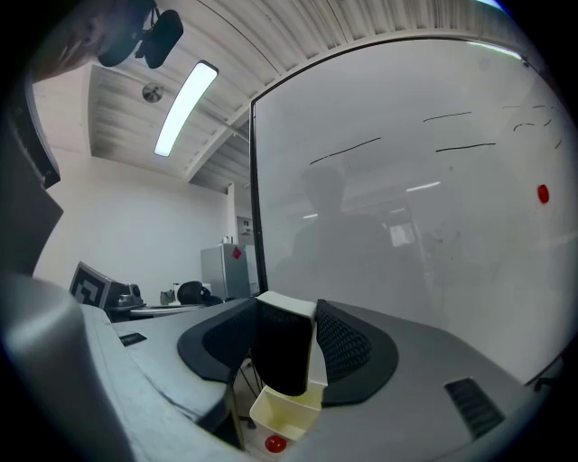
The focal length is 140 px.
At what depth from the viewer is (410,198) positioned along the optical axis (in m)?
0.153

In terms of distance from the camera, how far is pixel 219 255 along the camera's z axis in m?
2.056

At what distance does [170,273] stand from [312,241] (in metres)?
2.680

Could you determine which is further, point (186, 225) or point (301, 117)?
point (186, 225)

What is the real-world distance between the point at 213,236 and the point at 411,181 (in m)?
3.033

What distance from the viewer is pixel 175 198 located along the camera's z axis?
2132 mm

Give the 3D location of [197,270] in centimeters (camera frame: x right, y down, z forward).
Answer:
(-170.2, 74.7, 221.0)

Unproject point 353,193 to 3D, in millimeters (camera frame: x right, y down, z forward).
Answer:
(101, -57, 198)

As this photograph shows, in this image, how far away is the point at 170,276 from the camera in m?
1.804

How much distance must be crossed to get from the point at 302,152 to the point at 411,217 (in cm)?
22.5

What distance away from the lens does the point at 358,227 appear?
0.623 feet

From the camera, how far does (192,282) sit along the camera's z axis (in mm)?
886

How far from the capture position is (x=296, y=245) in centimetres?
24.3

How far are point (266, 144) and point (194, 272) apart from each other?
2.677 meters

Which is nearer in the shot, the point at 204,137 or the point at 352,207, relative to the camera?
the point at 352,207

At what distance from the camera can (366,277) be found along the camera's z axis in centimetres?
17.7

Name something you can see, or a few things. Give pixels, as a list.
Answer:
- box (283, 412)
- eraser (284, 355)

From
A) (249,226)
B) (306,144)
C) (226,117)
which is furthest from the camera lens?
(249,226)
